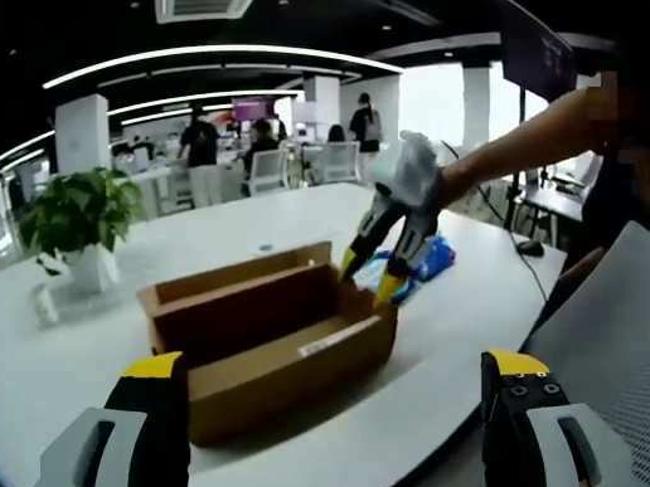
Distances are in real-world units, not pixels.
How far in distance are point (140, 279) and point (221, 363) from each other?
0.385 metres

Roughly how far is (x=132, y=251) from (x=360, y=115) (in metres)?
3.565

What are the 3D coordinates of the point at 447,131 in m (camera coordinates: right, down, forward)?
(2.450, -2.251, 4.613)

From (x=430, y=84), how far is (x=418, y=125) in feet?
3.152

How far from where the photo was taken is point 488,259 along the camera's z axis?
0.587 m

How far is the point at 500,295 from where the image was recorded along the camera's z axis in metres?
0.451

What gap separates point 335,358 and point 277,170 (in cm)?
281.9

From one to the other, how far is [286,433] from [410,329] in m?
0.251

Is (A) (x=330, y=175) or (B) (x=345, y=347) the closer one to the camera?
(B) (x=345, y=347)

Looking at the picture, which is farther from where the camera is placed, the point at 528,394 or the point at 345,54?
the point at 345,54

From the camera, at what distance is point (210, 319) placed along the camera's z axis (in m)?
0.339

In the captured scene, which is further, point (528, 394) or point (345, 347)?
point (345, 347)

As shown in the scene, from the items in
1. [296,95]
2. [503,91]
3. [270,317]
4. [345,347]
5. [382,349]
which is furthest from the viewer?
[296,95]

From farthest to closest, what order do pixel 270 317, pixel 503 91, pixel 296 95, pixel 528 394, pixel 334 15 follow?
1. pixel 296 95
2. pixel 503 91
3. pixel 334 15
4. pixel 270 317
5. pixel 528 394

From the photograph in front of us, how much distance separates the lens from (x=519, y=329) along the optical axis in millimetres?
355

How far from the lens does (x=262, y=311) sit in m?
0.382

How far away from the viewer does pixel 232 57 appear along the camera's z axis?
13.685 ft

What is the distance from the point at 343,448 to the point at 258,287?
244 millimetres

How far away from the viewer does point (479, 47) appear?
10.979 feet

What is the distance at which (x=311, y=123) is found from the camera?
12.767 ft

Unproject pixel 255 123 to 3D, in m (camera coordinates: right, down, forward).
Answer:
(-0.799, -1.342, 2.726)

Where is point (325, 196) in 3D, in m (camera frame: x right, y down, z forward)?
(0.002, -0.211, 1.195)

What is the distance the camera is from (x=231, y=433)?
0.758 feet
